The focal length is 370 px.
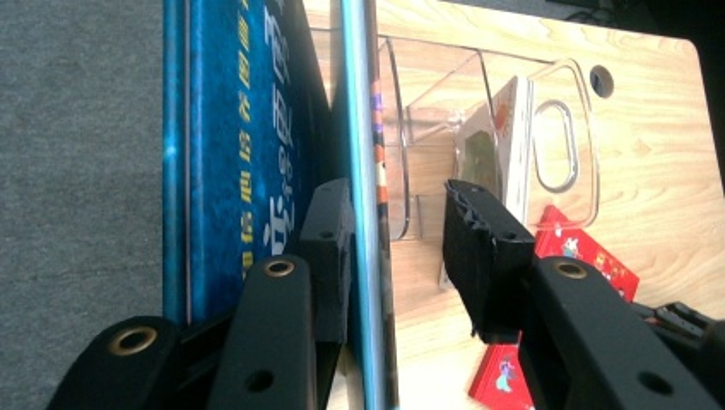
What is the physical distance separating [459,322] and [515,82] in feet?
0.813

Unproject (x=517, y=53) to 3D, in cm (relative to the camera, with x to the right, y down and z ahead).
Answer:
(20.0, -19.6, 47.8)

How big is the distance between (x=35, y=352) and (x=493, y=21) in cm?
105.6

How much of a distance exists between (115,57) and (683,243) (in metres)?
1.212

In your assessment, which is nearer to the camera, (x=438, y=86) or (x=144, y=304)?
(x=438, y=86)

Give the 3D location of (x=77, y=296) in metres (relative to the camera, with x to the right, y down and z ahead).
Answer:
(-0.628, 0.202, 0.811)

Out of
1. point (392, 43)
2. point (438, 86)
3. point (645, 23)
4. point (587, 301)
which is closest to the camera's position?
point (587, 301)

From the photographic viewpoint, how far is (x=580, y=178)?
302 millimetres

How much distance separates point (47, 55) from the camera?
0.843 meters

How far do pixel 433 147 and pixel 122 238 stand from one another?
787 millimetres

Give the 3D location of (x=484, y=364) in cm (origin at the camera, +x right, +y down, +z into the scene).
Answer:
(13.2, 17.2, 39.8)

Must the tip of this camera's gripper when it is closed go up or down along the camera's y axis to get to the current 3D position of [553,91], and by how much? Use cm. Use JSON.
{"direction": "up", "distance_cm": 10.0}

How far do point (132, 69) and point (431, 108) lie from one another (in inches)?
33.01

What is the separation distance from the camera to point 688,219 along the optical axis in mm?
569

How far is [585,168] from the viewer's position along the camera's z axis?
29.7 centimetres

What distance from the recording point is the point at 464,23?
451 millimetres

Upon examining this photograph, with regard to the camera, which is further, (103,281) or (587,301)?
(103,281)

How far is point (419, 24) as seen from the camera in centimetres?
42.7

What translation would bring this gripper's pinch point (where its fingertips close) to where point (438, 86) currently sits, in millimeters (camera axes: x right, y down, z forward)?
(61, -112, 232)

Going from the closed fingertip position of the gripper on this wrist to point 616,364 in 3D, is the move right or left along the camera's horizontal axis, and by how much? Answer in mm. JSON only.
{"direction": "right", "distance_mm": 24}

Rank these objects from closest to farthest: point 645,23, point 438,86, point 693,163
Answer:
point 438,86 → point 693,163 → point 645,23

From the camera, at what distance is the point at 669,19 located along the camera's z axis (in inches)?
50.73

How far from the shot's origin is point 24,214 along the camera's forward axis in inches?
31.30

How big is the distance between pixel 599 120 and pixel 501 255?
55.6cm

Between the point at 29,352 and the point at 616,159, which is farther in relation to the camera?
the point at 29,352

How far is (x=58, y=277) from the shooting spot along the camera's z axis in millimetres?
803

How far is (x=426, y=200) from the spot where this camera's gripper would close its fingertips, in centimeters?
29.3
